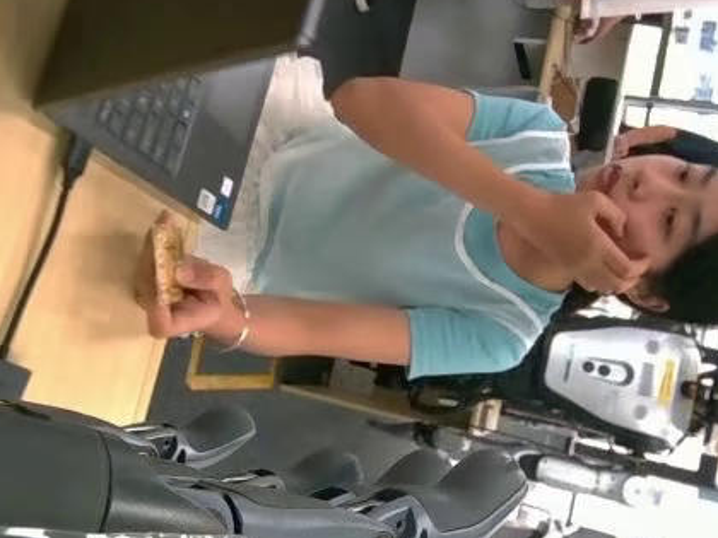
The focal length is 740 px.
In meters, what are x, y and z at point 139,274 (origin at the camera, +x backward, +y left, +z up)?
(-0.590, 0.177, -0.004)

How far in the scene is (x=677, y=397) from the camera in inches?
75.65

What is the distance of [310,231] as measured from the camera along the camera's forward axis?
102.4 centimetres

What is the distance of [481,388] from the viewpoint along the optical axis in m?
2.511

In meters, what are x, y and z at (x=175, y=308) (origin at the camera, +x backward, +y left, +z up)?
(-0.586, 0.147, -0.032)

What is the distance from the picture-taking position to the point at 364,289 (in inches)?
39.47

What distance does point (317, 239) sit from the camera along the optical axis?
1023mm

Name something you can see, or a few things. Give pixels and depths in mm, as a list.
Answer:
- yellowish ID card [163,262]: 576 mm

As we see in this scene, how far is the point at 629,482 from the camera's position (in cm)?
196.9

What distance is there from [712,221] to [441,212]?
322 mm

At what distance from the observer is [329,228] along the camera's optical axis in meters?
1.014

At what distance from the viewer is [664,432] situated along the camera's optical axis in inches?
75.82
